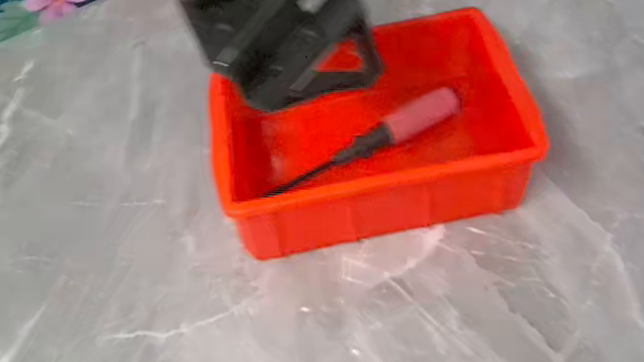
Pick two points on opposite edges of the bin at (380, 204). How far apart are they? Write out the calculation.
True span ≈ 20.7 cm
Opposite edges: (210, 166), (534, 100)
Span in pixels = √((534 - 210)² + (166 - 100)²) = 331 px
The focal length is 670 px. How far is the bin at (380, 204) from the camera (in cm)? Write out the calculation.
Distance from the camera = focal length · true span / span in pixels = 670 · 20.7 / 331 = 41.9 cm
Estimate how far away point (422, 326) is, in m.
0.394
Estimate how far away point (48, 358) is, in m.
0.403
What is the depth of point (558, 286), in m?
0.405
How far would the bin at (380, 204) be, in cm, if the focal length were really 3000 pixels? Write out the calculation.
Distance from the camera = focal length · true span / span in pixels = 3000 · 20.7 / 331 = 187.6 cm
